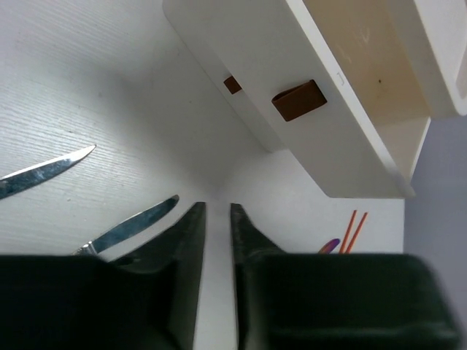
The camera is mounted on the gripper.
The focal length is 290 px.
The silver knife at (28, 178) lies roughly 0.22 meters from the fingertips.
